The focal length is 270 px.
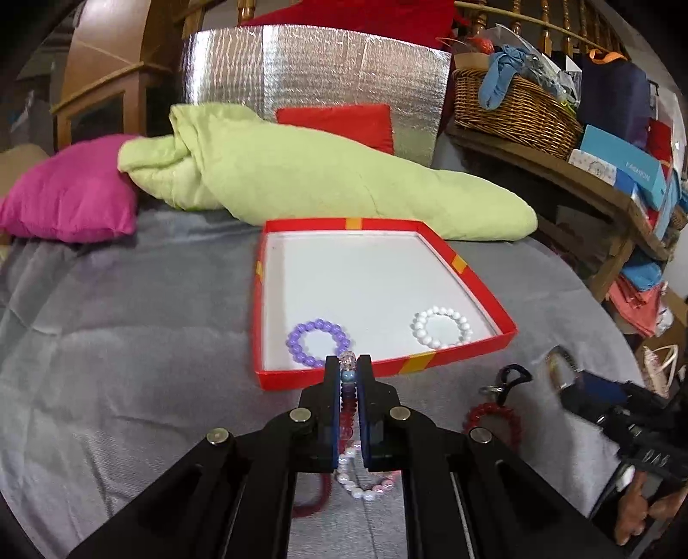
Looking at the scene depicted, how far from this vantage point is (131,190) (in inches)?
13.10

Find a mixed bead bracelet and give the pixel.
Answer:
[348,387]

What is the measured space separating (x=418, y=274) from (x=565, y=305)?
0.299 meters

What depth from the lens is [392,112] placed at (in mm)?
812

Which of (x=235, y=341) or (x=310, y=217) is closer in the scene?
(x=235, y=341)

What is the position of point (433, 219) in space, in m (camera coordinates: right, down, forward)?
(0.161, -0.135, 0.439)

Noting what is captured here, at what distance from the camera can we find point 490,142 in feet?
2.136

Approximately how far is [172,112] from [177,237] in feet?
0.830

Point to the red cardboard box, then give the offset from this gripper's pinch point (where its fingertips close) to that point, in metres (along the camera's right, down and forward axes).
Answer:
[473,279], offset (0.171, -0.055, 0.186)

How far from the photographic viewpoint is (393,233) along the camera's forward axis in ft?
1.418

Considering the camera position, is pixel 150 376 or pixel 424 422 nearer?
pixel 424 422

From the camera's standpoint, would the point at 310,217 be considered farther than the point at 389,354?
Yes

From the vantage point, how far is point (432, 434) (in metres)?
0.063

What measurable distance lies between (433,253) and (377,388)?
35.0cm

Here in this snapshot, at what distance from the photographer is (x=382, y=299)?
0.300m

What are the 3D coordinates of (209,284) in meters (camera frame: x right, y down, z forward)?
(-0.170, -0.014, 0.303)

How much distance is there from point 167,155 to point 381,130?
29.03 inches

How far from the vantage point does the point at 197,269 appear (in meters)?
0.324

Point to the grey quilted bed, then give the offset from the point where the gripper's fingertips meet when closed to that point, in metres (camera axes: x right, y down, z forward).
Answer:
(129, 366), offset (-0.211, 0.035, 0.059)

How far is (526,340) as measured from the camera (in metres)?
0.271
